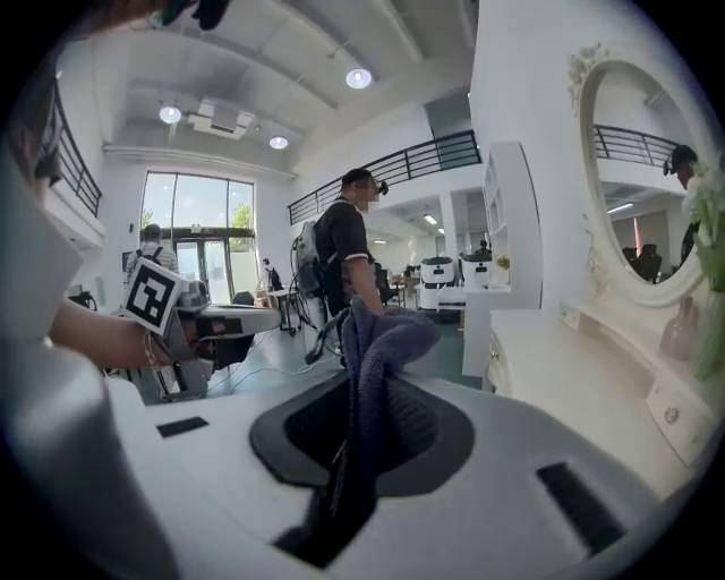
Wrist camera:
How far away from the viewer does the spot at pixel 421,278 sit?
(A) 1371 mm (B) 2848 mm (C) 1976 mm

(B)

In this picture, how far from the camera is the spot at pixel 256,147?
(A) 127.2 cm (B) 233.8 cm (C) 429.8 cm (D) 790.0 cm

(C)

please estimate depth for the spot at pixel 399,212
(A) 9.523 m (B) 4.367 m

(B)

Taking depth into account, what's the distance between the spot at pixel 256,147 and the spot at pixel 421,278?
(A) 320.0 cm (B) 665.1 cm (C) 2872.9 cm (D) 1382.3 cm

(B)

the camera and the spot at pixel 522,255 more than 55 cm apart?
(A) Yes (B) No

(A)

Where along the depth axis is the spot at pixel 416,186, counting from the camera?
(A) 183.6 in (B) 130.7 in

(B)

